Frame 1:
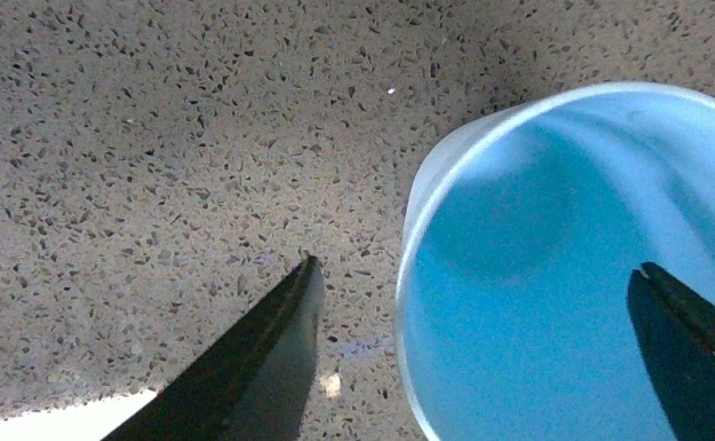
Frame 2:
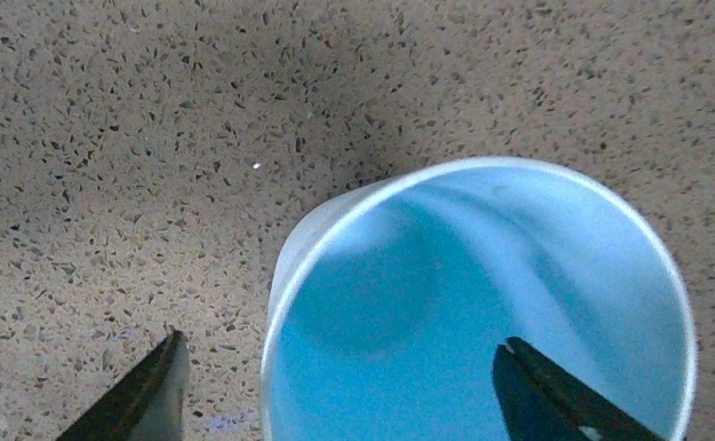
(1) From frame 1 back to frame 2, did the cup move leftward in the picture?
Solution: yes
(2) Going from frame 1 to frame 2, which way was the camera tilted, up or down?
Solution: up
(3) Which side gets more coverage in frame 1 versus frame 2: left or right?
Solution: left
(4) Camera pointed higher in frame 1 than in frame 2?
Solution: no
